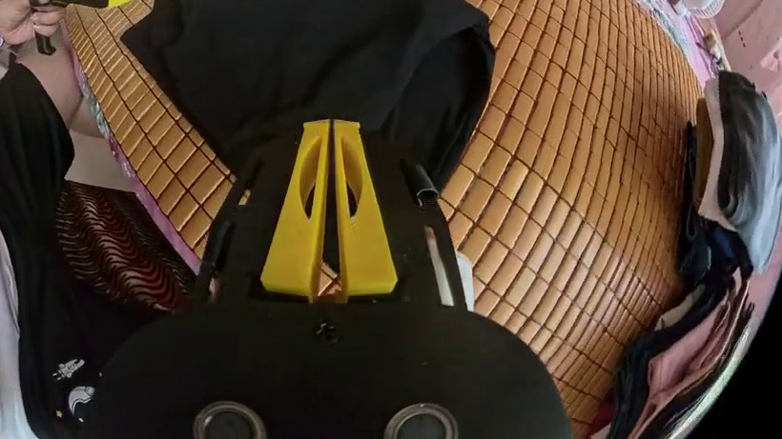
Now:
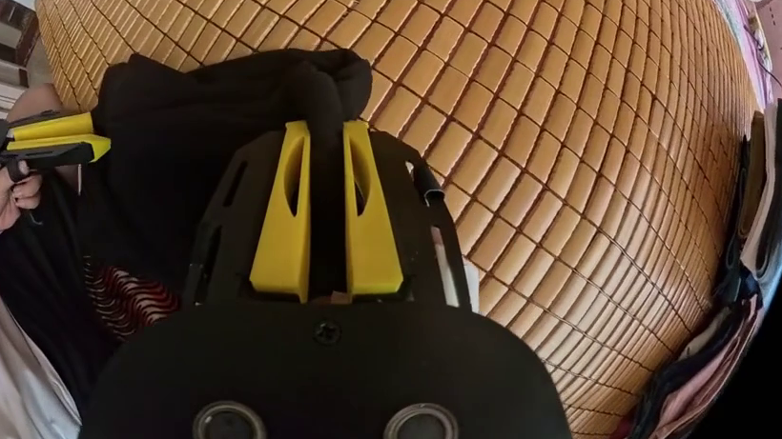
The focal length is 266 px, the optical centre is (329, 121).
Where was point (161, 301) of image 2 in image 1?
[126, 244]
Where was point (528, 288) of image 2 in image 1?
[452, 197]
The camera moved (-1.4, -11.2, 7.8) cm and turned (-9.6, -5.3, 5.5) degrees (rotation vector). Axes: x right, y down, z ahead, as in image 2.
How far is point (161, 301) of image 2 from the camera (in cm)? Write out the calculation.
Same point in image 1: (126, 244)
Lens distortion: too large to triangulate
Depth ≈ 31.0 cm
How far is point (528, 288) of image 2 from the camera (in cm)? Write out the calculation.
Same point in image 1: (452, 197)
Lens distortion: too large to triangulate
Depth ≈ 15.2 cm
